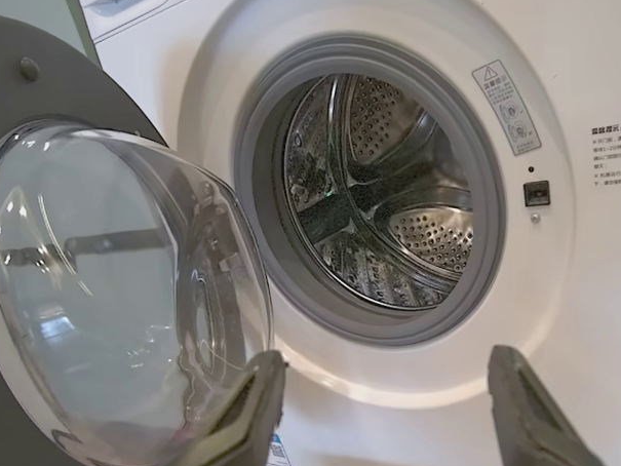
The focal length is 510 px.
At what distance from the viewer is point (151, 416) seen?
362mm

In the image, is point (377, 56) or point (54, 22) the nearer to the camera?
point (377, 56)

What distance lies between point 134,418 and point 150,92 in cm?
41.0

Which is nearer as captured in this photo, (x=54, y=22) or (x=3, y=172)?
(x=3, y=172)

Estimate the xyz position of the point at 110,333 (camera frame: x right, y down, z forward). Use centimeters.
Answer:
(-13.2, 6.8, 35.1)

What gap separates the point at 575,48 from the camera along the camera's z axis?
0.365 meters

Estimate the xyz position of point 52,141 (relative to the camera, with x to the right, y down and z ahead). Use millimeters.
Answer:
(-164, -58, 354)

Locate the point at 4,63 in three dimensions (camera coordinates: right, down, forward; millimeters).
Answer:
(-186, -103, 343)

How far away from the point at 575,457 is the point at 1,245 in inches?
12.61

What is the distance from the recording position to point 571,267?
427mm

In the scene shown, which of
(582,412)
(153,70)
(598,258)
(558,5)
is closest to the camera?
(558,5)

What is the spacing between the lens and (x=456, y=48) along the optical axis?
1.420ft

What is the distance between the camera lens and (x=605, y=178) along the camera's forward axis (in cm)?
38.3

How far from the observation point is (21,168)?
0.331 meters

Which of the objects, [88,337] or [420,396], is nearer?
[88,337]

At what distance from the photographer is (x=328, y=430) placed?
2.302 feet

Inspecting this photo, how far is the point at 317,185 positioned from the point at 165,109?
274mm

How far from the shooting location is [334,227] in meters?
0.814

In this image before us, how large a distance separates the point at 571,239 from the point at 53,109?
16.41 inches

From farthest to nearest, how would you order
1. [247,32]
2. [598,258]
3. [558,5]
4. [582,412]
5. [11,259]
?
[247,32] > [582,412] > [598,258] > [558,5] > [11,259]

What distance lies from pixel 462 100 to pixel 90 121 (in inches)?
11.77

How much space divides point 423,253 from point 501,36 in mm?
436

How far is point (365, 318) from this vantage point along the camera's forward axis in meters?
0.623
